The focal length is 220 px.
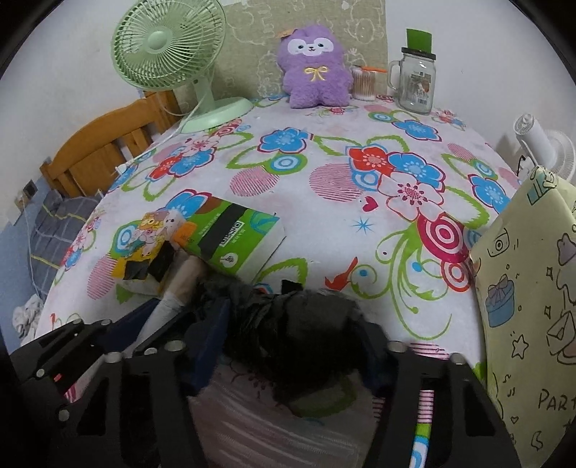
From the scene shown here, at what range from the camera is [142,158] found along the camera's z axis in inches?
13.92

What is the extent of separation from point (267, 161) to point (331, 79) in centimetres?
24.7

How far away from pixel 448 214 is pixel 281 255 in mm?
161

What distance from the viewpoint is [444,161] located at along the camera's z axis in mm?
221

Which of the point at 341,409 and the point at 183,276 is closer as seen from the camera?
the point at 341,409

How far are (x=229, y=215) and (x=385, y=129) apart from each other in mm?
279

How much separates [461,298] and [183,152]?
16.23 inches

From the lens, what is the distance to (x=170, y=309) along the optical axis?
124 mm

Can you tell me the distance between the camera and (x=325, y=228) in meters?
0.176

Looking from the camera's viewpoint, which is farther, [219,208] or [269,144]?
[269,144]

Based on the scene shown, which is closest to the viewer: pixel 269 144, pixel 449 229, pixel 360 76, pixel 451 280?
pixel 451 280

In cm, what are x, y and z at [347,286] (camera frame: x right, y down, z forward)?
(4.1, 2.6, 14.3)

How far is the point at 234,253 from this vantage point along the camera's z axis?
141 mm

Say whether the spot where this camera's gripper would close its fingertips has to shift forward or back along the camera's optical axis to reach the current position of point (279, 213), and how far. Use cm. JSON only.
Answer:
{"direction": "forward", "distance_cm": 6.4}

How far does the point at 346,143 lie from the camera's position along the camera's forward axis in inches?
10.22

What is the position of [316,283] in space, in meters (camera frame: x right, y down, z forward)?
(0.020, 0.024, 0.147)

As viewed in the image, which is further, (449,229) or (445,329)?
(449,229)

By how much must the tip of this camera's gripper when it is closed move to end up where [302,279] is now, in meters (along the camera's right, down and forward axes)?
(0.010, -0.014, 0.021)

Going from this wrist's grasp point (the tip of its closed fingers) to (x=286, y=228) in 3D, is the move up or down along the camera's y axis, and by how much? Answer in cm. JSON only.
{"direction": "up", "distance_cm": 5.1}

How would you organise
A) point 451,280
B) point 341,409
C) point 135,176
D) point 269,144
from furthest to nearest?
point 135,176 > point 269,144 > point 451,280 > point 341,409

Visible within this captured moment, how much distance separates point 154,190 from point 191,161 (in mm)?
71

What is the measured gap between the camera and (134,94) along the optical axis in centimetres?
42.6

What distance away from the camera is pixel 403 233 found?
0.530ft

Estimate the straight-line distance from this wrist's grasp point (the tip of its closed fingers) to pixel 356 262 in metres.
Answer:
0.059

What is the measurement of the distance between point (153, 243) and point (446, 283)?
231mm

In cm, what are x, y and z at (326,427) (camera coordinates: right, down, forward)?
(2.2, 9.9, 9.0)

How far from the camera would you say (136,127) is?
49.3 cm
